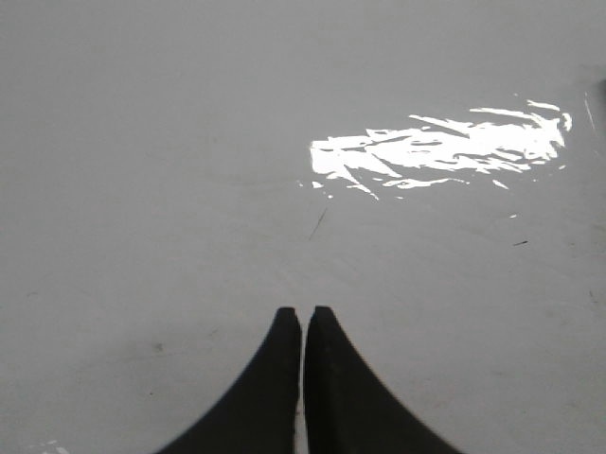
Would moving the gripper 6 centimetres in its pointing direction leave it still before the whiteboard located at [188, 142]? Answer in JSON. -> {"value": true}
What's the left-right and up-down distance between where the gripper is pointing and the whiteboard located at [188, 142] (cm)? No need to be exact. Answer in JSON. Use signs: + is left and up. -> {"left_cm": 6, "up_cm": 2}
